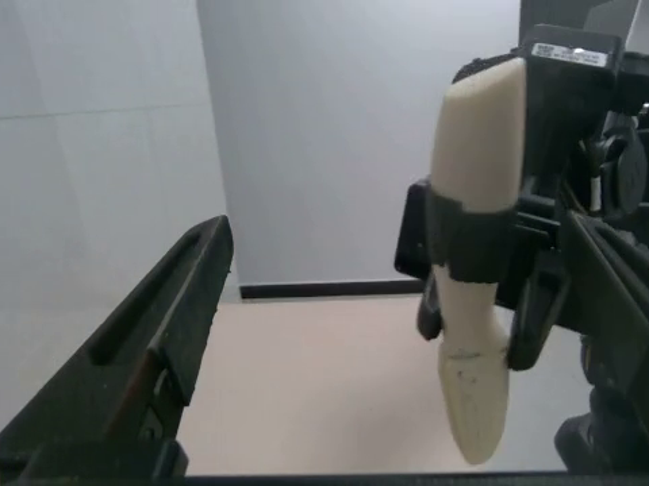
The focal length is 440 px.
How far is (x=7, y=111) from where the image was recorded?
635 mm

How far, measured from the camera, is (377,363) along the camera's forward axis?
2.294ft

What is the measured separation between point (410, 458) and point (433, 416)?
0.084m

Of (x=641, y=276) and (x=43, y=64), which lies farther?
(x=43, y=64)

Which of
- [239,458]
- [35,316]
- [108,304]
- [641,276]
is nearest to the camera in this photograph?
[641,276]

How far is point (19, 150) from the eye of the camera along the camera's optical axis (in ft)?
2.148

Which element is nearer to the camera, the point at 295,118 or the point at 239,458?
the point at 239,458

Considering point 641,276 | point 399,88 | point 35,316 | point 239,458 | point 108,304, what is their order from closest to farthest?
point 641,276 < point 239,458 < point 35,316 < point 108,304 < point 399,88

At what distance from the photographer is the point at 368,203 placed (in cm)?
162.1

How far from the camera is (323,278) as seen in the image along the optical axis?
1.679 metres

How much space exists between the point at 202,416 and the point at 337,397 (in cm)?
18.4

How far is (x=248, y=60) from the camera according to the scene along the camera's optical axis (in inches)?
57.50

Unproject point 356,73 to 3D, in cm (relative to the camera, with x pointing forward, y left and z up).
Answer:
(147.3, -10.6, 56.7)

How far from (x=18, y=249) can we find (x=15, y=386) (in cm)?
19.0

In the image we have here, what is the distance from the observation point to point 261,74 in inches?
57.75

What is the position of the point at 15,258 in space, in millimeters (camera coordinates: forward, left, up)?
(642, 425, -22)

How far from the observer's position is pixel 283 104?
4.968ft

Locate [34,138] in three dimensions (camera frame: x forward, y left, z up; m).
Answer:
(0.679, 0.422, 0.153)

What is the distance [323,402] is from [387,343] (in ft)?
0.606

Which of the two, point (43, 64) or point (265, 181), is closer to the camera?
point (43, 64)

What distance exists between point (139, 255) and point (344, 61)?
36.60 inches

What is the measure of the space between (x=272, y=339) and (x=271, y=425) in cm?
22.3

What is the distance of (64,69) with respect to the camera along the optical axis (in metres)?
0.723
